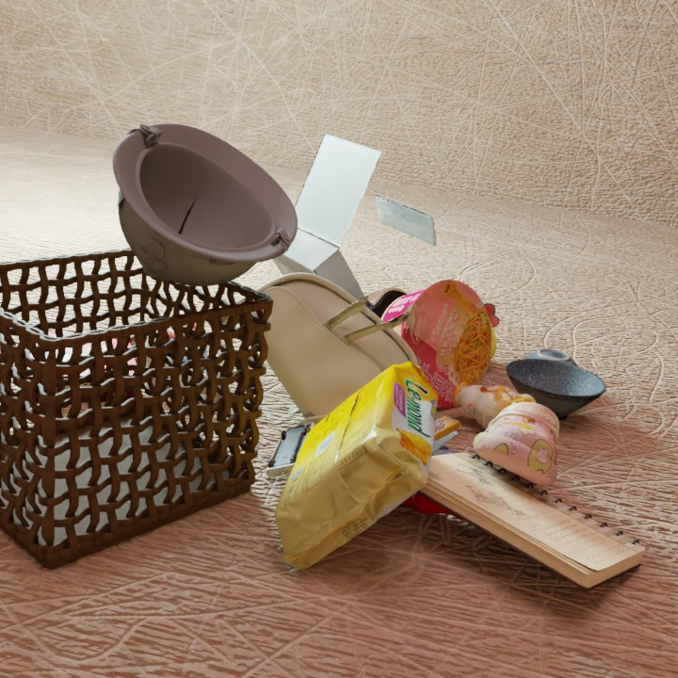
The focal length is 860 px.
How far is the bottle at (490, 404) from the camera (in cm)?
113.2
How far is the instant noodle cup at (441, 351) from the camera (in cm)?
121.1
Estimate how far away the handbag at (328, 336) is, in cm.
108.1
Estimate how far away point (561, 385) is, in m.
1.179
